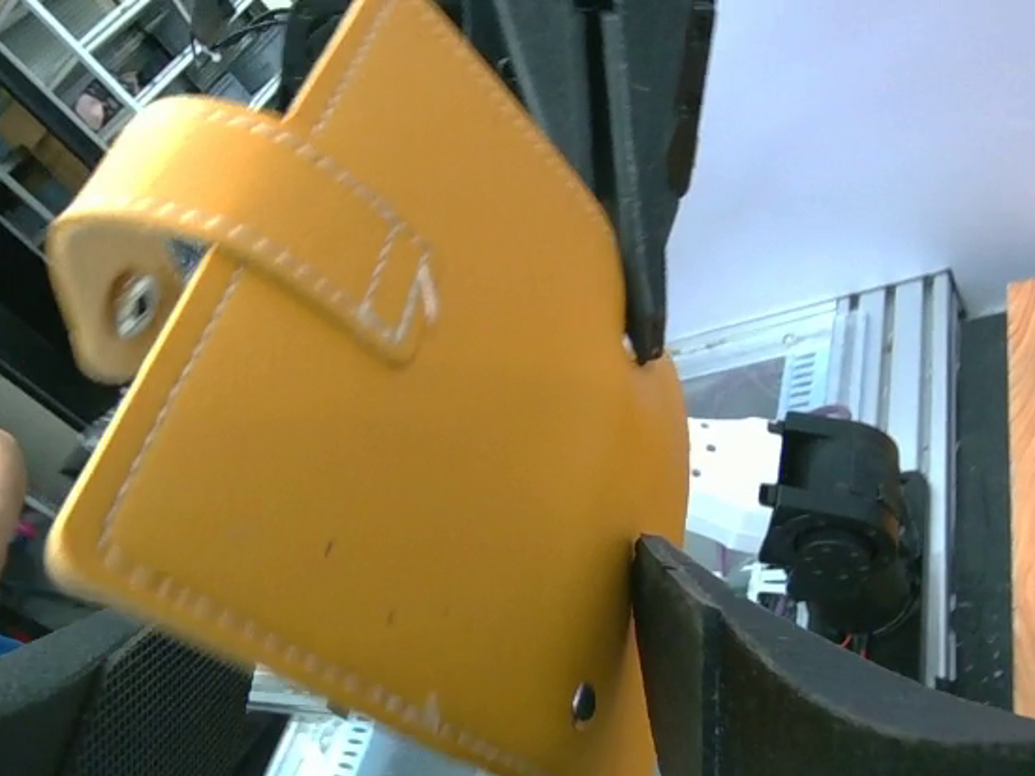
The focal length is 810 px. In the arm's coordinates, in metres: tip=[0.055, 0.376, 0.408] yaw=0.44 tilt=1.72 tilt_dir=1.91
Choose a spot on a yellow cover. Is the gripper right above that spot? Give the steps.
Yellow cover: pixel (387, 468)
Going straight down, the gripper lands: below the picture
Error right in the picture ≈ 0.018 m
Error up in the picture ≈ -0.025 m, after correcting for the viewing angle (in raw pixels, the point is above the landing spot)
Picture right, in the arm's axes = (cos(yaw), sin(yaw)) = (cos(0.44), sin(0.44)) = (0.905, 0.426)
Picture up, in the arm's axes = (-sin(yaw), cos(yaw)) = (-0.426, 0.905)
Move = error right * picture right + error up * picture up = 0.018 * (0.905, 0.426) + (-0.025) * (-0.426, 0.905) = (0.027, -0.015) m
New position = tip + move = (0.055, 0.376) + (0.027, -0.015) = (0.082, 0.361) m
Distance to move = sqrt(0.027^2 + (-0.015)^2) = 0.031 m
Lined up (within 0.02 m)? 0.031 >= 0.02, so no
